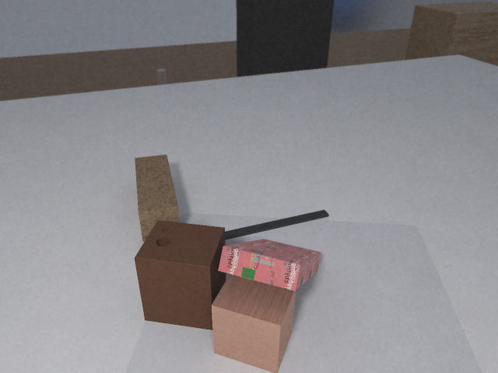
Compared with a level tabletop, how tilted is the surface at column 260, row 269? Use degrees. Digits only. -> 57
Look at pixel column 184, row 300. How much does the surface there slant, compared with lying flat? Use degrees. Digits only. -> 90
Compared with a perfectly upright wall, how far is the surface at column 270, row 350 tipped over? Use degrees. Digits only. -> 0
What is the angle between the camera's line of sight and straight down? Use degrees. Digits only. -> 59
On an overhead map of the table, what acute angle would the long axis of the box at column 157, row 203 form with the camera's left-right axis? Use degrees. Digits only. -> 75
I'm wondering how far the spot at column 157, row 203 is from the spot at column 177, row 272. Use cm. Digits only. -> 16.0
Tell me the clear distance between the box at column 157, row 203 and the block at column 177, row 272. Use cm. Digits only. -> 7.3
